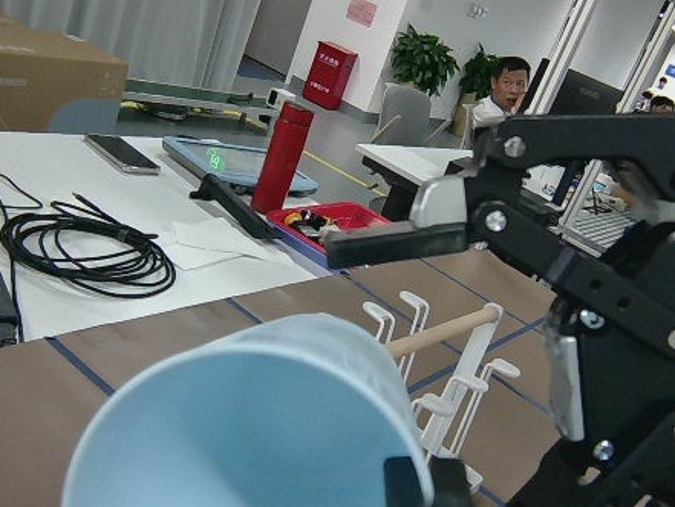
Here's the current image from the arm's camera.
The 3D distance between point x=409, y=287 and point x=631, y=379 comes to 936 mm.
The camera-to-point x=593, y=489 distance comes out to 188 mm.
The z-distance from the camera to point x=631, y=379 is 187 mm.
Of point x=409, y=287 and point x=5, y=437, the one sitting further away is point x=409, y=287.
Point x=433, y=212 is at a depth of 181 mm.
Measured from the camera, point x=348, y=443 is 217 mm away.
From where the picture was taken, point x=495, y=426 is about 826 mm away.
